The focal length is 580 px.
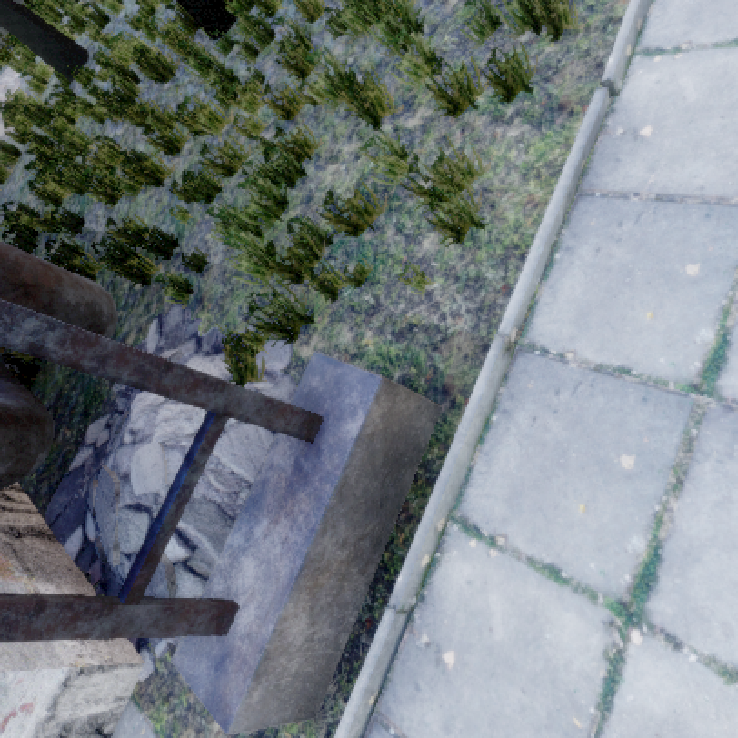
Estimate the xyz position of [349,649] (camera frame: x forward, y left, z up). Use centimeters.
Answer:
(335, 8, -148)

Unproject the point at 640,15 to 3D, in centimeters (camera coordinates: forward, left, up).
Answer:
(326, -170, 221)

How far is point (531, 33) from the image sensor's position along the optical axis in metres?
3.91

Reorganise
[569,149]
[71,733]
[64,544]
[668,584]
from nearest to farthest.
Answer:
[668,584], [569,149], [71,733], [64,544]

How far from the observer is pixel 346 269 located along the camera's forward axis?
4024mm

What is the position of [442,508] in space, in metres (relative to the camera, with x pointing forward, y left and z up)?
(3.13, -0.40, -0.70)

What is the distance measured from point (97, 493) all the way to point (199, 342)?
1423 millimetres

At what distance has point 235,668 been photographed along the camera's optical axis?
3020mm

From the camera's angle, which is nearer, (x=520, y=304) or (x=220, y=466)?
(x=520, y=304)

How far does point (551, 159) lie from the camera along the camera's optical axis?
3.46 m

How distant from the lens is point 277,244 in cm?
507

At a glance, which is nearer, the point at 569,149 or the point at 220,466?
the point at 569,149

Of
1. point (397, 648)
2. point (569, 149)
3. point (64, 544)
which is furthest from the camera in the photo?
point (64, 544)

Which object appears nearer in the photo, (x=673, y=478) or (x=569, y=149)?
(x=673, y=478)

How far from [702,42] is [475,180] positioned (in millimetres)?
1563

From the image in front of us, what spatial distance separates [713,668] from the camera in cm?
227

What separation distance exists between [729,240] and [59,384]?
667cm

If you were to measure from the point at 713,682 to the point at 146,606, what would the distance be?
2.32 m

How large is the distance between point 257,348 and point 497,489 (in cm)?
236

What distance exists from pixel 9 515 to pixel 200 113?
436cm

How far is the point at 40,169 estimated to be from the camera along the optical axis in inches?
363

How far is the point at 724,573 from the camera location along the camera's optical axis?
232 cm

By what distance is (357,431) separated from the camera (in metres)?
3.00
